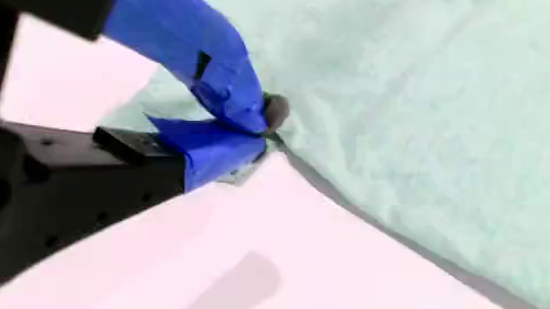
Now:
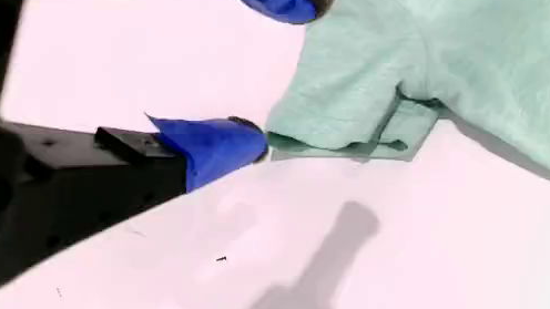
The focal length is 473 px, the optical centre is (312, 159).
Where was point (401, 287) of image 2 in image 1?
[234, 254]
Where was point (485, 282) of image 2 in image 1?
[302, 251]
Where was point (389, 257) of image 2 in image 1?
[231, 230]
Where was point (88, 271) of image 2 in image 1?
out of view
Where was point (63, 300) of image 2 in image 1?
out of view
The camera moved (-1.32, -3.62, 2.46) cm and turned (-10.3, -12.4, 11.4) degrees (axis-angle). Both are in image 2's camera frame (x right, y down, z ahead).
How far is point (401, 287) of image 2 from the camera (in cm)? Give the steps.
In image 1: (234, 254)
Lens distortion: too large to triangulate
Estimated depth ≈ 14.7 cm
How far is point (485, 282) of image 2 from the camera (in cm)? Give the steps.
In image 1: (302, 251)
Lens distortion: too large to triangulate
Estimated depth ≈ 13.5 cm
